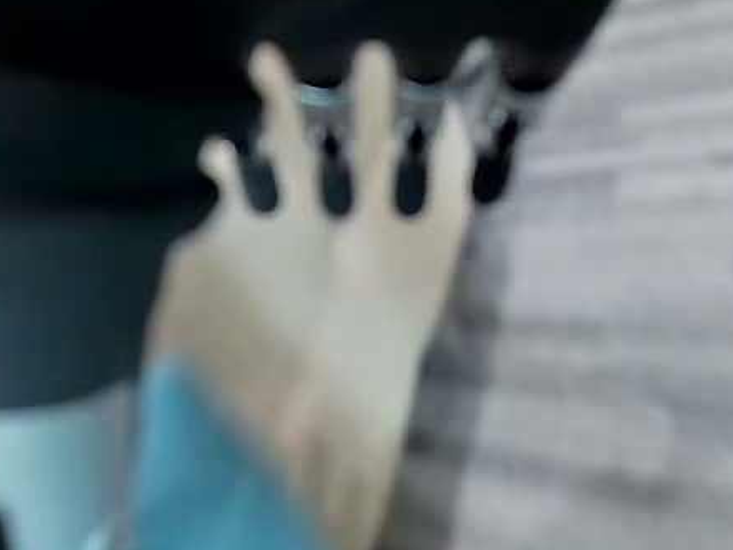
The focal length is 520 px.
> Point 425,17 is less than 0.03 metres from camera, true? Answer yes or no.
No
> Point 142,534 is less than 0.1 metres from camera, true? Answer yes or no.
No
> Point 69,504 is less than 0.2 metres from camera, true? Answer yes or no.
Yes
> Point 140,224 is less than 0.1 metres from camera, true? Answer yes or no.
Yes
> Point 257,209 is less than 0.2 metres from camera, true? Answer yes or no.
Yes
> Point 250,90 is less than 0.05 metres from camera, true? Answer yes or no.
No
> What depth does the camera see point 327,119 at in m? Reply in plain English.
The distance between the lens and point 327,119 is 0.129 metres.
